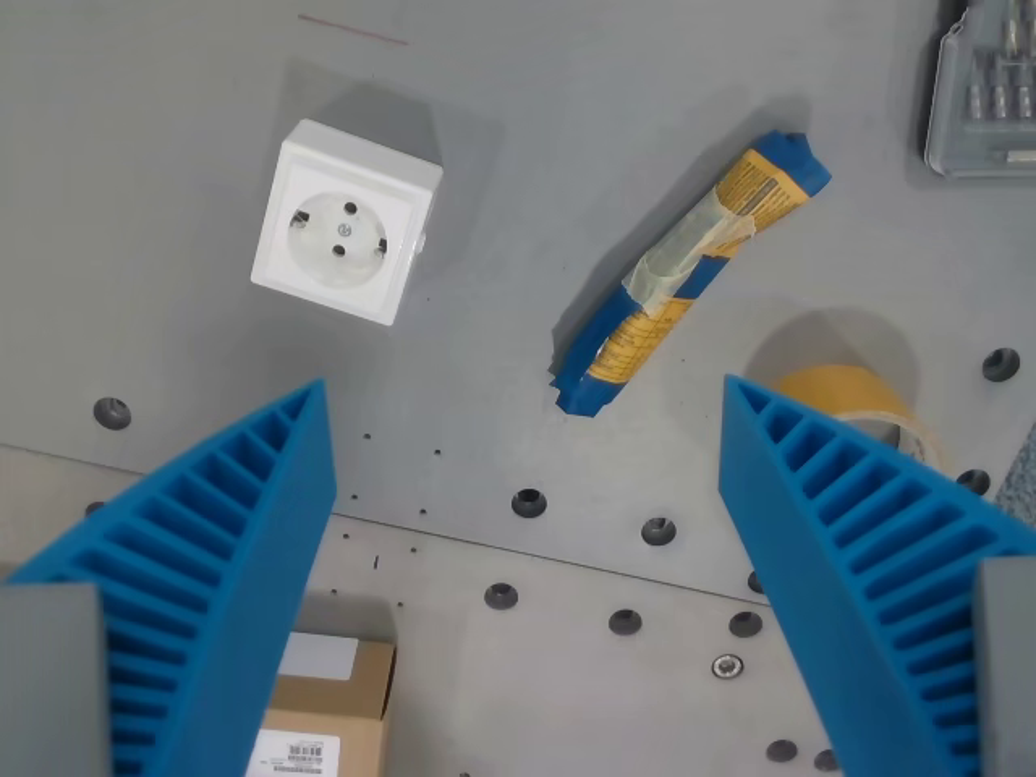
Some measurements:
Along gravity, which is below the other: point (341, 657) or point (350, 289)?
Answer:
point (341, 657)
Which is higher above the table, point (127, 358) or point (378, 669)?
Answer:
point (378, 669)
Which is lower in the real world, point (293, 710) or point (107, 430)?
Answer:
point (107, 430)
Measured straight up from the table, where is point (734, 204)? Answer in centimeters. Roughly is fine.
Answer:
3
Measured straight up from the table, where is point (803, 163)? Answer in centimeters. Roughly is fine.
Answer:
3
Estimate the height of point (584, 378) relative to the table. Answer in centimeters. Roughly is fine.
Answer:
4
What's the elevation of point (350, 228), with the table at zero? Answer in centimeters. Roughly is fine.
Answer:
3
